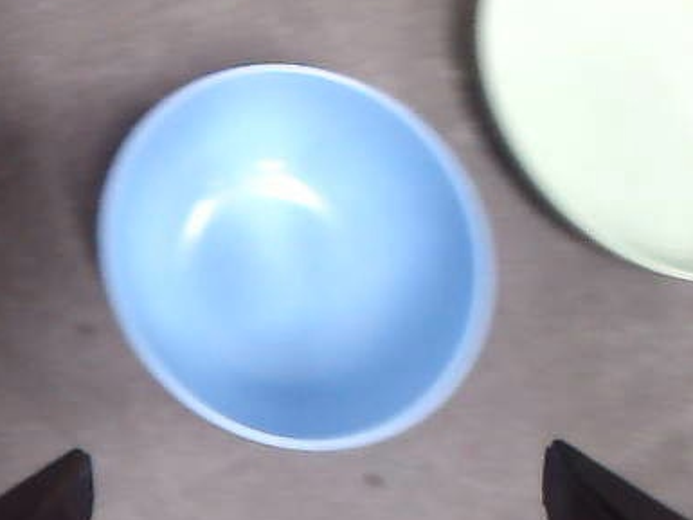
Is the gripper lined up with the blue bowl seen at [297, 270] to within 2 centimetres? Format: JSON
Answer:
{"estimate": false}
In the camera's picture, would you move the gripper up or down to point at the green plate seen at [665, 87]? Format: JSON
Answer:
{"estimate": "up"}
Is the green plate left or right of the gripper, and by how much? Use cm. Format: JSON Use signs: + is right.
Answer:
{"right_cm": 17.0}
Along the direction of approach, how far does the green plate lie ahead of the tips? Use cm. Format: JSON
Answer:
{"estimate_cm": 31.1}
